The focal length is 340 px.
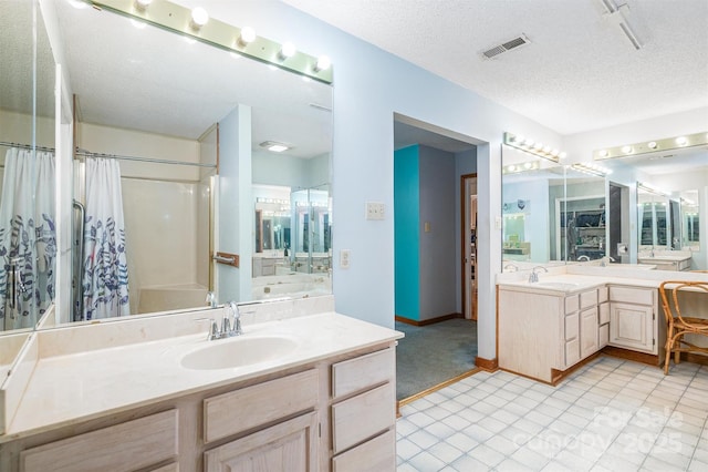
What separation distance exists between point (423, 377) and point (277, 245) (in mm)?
1834

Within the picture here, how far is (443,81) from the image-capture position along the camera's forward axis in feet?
8.87

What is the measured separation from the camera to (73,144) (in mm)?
1307

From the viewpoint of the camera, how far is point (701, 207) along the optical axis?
3.12 m

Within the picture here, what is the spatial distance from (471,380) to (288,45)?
110 inches

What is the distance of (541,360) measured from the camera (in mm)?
2809

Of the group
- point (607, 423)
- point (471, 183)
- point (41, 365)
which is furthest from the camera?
point (471, 183)

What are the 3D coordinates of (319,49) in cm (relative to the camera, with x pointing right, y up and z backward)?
(-20, 107, -197)

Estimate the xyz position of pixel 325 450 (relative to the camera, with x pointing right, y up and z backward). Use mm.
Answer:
(-105, -795, -1273)

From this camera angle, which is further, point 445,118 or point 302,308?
point 445,118

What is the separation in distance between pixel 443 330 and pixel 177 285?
3564 millimetres

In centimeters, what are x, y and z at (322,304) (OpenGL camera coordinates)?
(-18, -38, -192)

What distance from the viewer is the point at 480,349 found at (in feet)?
10.3

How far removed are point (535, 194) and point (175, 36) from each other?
3.56m

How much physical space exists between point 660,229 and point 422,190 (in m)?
2.54

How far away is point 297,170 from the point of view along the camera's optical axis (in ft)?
6.39

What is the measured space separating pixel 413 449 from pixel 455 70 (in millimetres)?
2565

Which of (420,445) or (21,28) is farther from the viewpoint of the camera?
(420,445)

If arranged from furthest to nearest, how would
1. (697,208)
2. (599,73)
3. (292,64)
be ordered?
(697,208), (599,73), (292,64)

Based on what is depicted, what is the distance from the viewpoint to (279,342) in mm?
1510

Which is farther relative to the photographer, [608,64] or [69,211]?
[608,64]

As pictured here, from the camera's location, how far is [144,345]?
4.50 feet

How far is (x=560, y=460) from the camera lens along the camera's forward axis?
182cm
